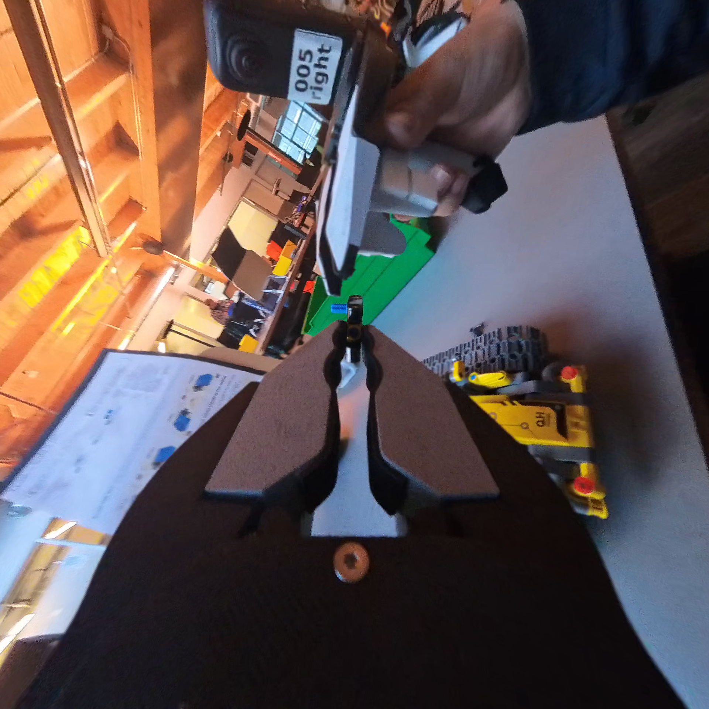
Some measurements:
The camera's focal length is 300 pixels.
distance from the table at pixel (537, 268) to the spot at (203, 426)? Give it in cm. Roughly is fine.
31
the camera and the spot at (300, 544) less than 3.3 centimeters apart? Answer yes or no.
no
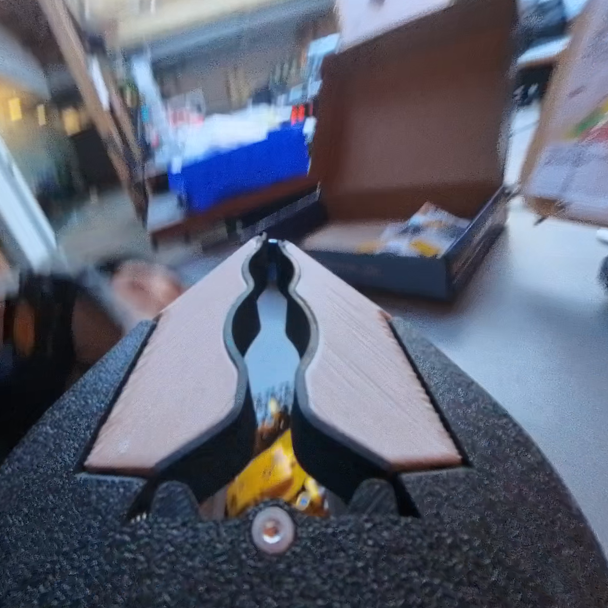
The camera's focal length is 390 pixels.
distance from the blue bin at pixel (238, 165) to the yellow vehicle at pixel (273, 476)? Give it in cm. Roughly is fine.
68
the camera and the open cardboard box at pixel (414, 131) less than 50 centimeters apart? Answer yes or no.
no
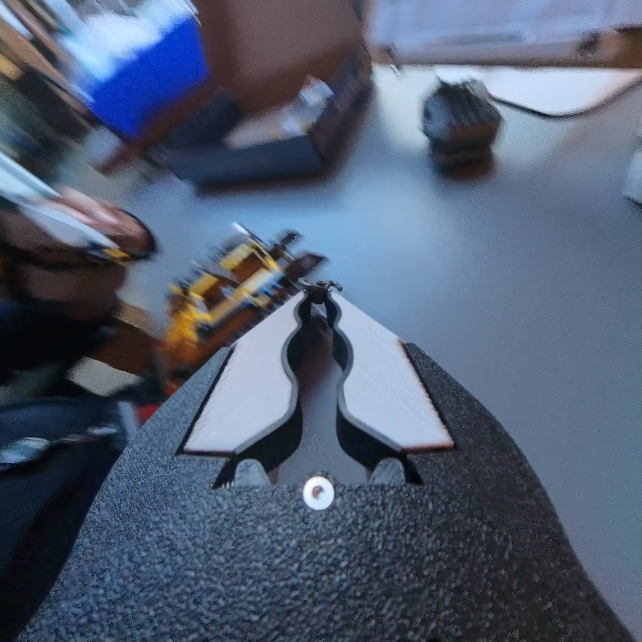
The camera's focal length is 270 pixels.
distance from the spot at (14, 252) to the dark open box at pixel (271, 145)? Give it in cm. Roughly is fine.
30
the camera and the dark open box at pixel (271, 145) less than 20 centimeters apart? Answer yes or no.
no
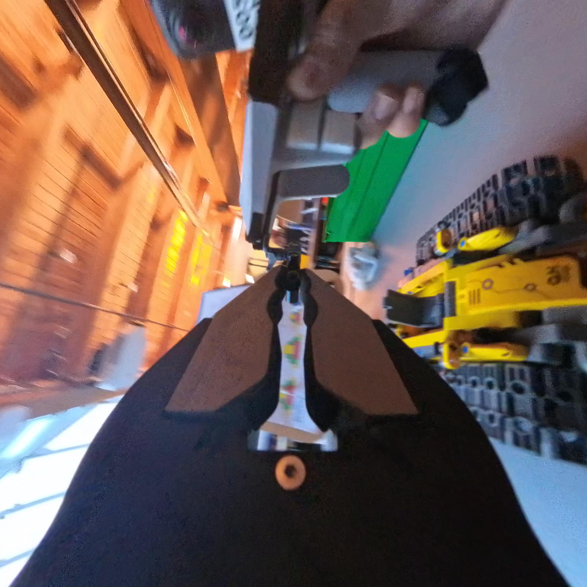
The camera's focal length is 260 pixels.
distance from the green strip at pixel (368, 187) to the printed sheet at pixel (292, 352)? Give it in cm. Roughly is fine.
35
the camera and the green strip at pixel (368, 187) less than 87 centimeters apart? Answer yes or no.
yes
